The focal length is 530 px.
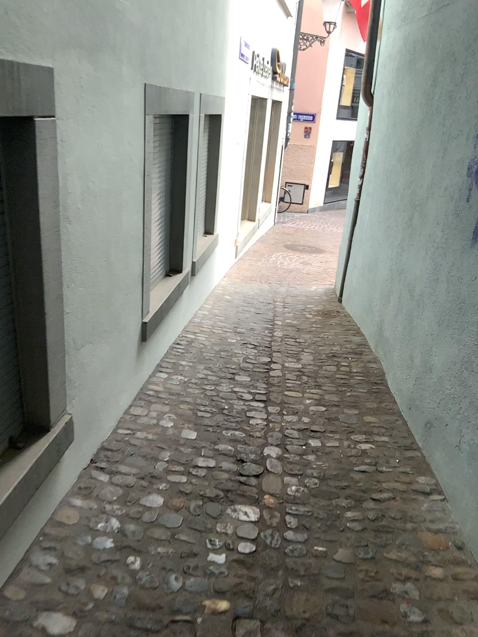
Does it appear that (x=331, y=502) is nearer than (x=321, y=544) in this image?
No

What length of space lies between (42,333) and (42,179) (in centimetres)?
56

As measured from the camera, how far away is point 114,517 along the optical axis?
222 centimetres

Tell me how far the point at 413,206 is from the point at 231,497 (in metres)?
2.34

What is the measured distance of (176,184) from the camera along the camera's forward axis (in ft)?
13.3

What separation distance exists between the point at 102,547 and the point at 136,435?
823mm

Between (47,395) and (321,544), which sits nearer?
(47,395)

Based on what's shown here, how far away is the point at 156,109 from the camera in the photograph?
10.8 ft

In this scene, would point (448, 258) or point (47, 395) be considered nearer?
point (47, 395)

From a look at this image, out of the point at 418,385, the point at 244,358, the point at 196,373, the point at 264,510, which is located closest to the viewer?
the point at 264,510

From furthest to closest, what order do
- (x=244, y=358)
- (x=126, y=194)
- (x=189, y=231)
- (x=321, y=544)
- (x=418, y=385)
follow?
(x=189, y=231) → (x=244, y=358) → (x=418, y=385) → (x=126, y=194) → (x=321, y=544)

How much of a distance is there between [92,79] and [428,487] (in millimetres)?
2377

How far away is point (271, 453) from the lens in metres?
2.83

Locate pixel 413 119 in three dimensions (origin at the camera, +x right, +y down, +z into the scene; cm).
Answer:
(124, -136, 377)

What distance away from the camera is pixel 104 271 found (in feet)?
8.20

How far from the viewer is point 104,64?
2.17m

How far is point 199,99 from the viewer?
13.7ft

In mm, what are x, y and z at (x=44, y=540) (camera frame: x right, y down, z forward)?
(-746, 883, 2049)

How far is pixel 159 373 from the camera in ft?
11.8

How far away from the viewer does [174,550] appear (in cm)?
211

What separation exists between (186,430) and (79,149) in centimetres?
161

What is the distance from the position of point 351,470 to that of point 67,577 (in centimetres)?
145

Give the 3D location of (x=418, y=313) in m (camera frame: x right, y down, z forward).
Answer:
(1.09, 0.01, 3.22)
